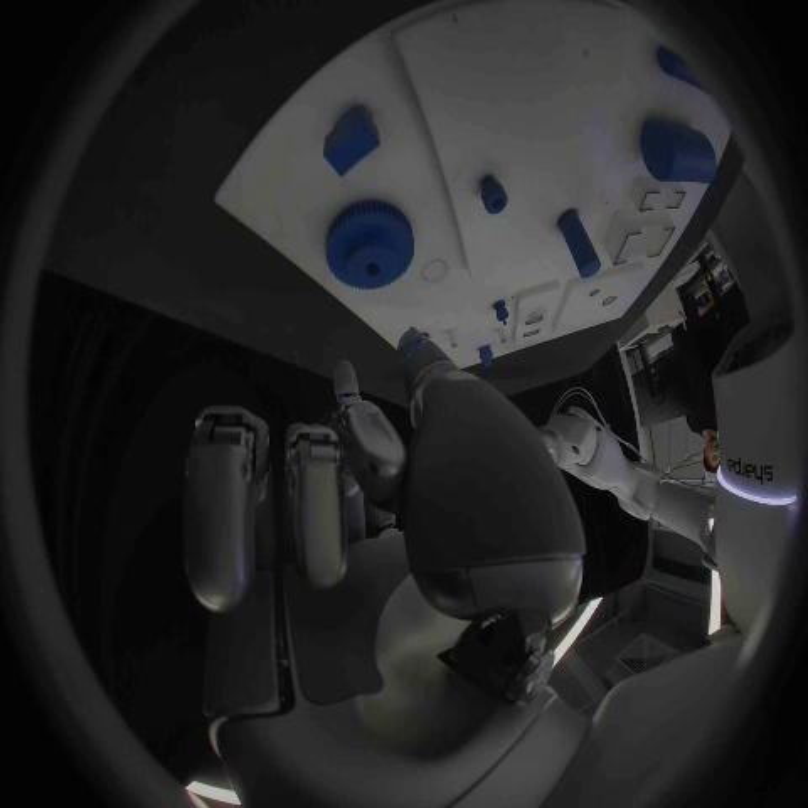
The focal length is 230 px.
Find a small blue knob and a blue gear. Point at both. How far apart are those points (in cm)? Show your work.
Small blue knob: at (492, 194), depth ≈ 9.2 cm
Blue gear: at (371, 243), depth ≈ 12.3 cm
Difference across the image ≈ 6.4 cm
Depth difference = 12.3 − 9.2 = 3.1 cm
Distance = √(difference across the image² + depth difference²) = √(6.4² + 3.1²) = 7.1 cm
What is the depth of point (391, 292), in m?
0.196
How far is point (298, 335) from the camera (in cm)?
23.4
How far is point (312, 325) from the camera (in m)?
0.225
